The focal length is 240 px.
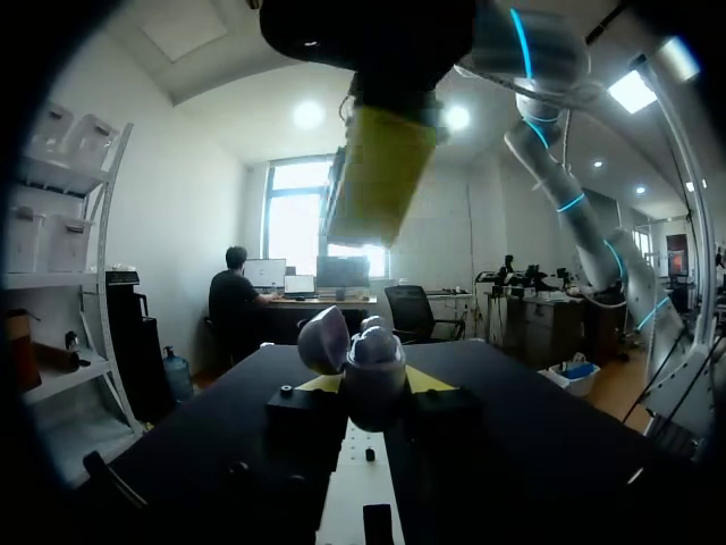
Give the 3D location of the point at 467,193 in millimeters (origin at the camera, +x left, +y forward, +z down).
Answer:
(-1258, 2886, -1127)

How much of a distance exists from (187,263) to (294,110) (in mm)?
1803

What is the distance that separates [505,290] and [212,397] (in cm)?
228.7

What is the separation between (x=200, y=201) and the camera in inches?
73.63

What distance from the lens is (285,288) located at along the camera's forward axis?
2.341 meters

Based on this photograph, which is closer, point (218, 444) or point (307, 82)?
point (218, 444)

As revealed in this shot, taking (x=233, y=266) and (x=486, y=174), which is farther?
(x=486, y=174)

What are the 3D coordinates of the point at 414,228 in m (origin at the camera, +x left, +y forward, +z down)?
(-0.498, 2.856, -0.600)

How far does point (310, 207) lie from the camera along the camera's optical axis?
2.916 meters

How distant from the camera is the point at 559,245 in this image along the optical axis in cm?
240.7

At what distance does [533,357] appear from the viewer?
1508mm

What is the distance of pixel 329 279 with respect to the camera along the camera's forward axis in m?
2.345

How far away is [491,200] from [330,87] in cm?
230.3

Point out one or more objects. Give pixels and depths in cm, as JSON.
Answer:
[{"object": "open case", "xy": [365, 361], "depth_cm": 8.2}]

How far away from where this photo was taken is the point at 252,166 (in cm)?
276.4

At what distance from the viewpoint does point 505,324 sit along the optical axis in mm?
2073

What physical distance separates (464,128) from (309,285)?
247.2 centimetres

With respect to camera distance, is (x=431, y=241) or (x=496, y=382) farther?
(x=431, y=241)
